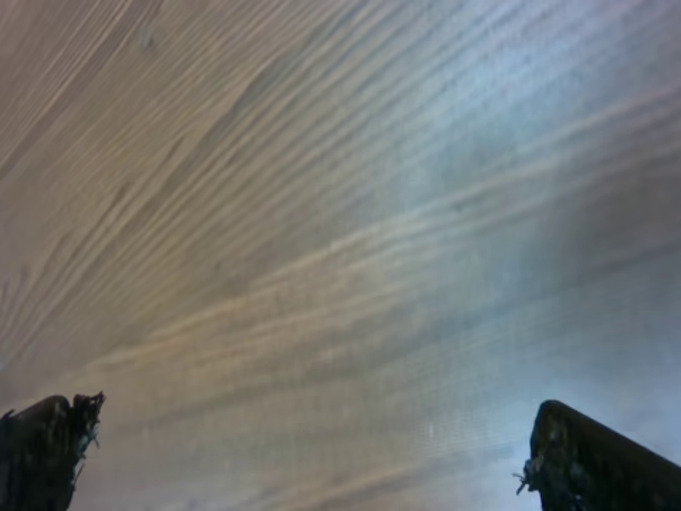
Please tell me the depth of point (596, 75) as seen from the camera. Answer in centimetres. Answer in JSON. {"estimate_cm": 22.5}
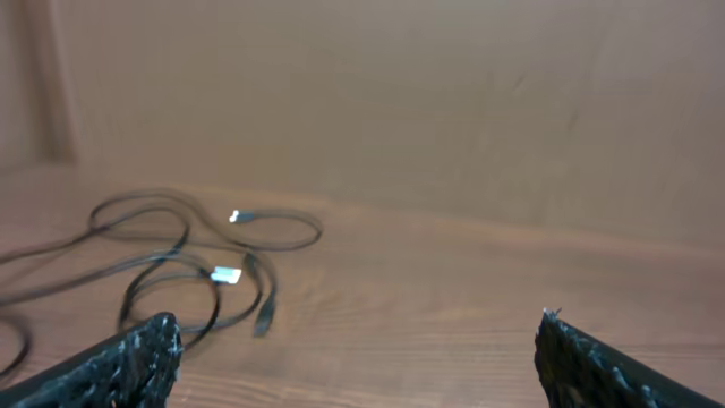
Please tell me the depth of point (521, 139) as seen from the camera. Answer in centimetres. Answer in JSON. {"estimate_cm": 59.4}
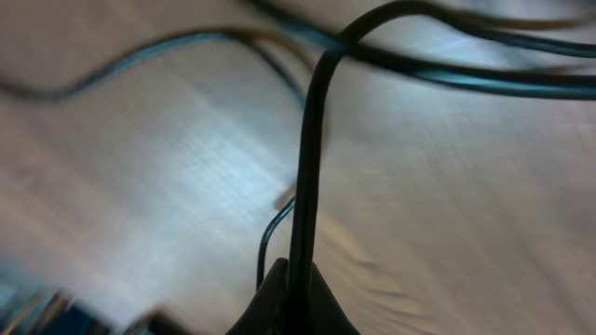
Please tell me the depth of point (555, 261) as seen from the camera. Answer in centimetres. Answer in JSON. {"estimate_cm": 19.6}
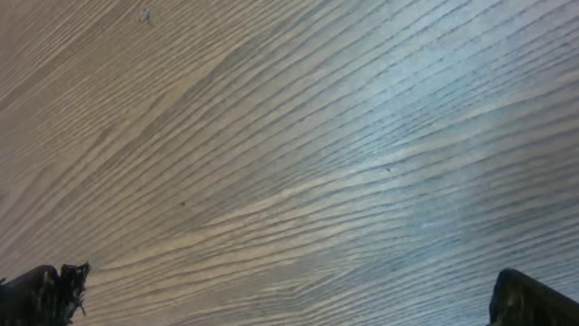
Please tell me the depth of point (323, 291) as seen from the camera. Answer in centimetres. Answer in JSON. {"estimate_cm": 33.8}
